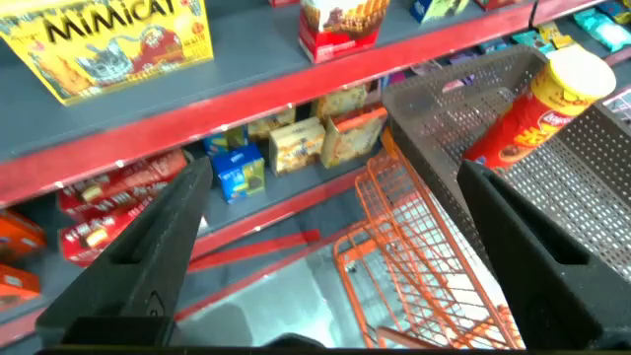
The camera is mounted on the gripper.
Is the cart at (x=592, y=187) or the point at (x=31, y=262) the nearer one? The cart at (x=592, y=187) is closer to the camera.
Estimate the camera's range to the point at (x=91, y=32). The point at (x=91, y=32) sits about 0.292 m away.
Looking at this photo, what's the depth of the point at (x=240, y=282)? Estimated at 1.054 m.
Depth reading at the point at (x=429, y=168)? I'd estimate 0.460 m.
